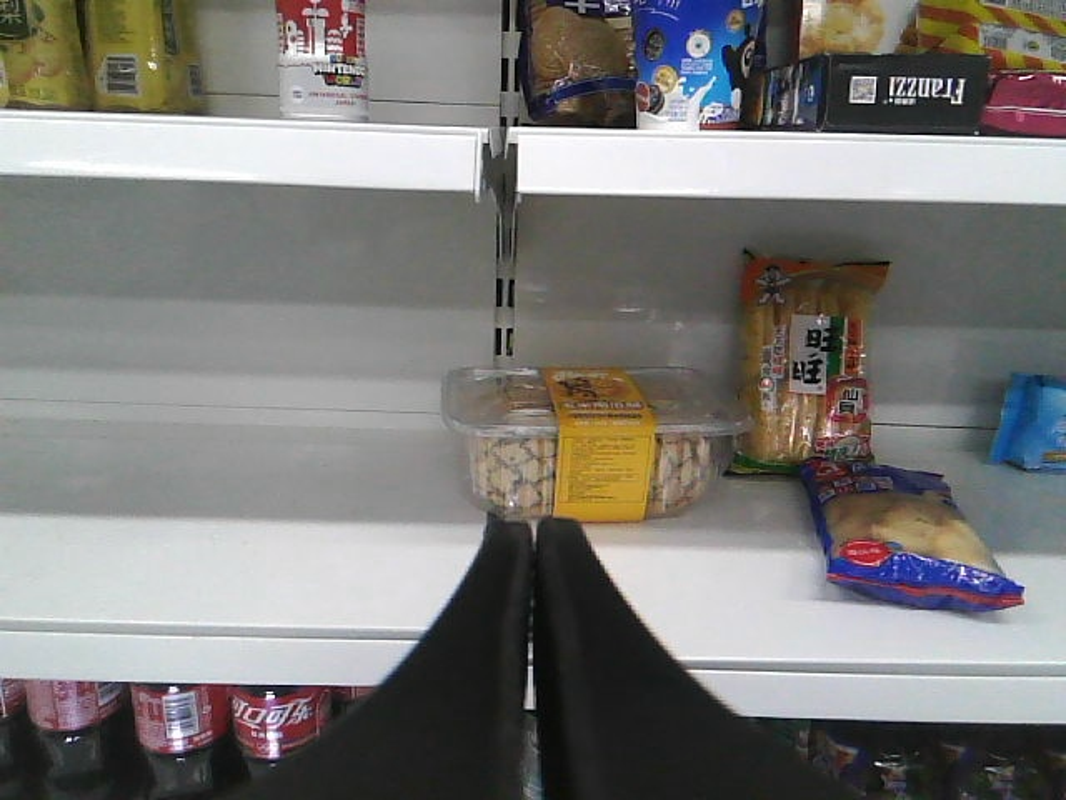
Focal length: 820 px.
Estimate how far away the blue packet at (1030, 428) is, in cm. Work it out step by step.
True size: about 8.7 cm
Opposite edges: (1028, 469), (1033, 374)
Size in pixels = sqrt((1033 - 1028)^2 + (469 - 374)^2) = 95 px
Distance = focal length * true size / size in pixels = 820 * 8.7 / 95 = 75.1 cm
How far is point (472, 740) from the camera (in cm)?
6.6
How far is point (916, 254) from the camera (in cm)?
77.8
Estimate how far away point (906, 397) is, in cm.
81.6
